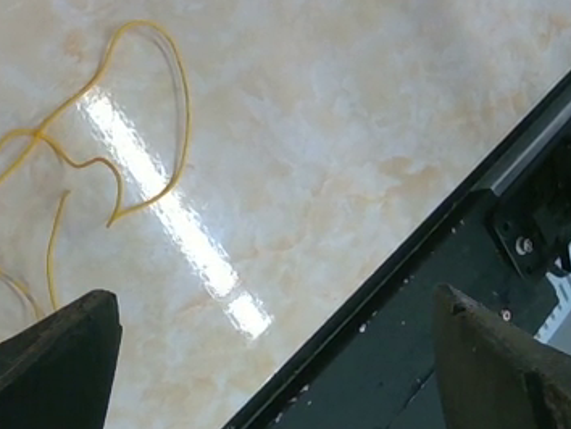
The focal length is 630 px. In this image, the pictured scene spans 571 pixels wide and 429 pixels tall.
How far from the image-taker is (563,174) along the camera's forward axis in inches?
18.94

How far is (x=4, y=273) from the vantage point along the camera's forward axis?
0.288 meters

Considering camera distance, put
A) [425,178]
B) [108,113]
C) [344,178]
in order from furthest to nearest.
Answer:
[425,178], [344,178], [108,113]

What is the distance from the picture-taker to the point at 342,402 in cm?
38.5

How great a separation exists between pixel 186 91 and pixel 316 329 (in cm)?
15.9

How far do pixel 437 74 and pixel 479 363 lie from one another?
0.357 meters

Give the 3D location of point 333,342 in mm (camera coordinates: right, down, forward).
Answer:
(29, 79, 387)

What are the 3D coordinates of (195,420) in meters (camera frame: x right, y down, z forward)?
(-0.048, 0.111, 0.337)

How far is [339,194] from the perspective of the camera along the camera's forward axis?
0.392m

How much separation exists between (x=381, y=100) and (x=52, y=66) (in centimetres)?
20.7

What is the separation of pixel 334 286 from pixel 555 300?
8.21 inches

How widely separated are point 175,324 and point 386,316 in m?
0.144

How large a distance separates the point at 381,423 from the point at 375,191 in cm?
14.7

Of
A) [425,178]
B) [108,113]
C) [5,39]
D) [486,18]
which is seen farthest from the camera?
[486,18]

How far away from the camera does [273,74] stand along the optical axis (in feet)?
1.211

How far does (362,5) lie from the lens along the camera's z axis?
1.332 ft

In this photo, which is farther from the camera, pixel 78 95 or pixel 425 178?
pixel 425 178

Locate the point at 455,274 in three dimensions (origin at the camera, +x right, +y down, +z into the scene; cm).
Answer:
(11.8, 4.2, 43.9)

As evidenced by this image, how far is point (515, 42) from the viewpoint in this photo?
19.11 inches

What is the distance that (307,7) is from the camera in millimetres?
383

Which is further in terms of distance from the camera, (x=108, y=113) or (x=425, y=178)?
(x=425, y=178)

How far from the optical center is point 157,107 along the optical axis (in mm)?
331

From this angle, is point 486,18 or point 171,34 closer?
point 171,34
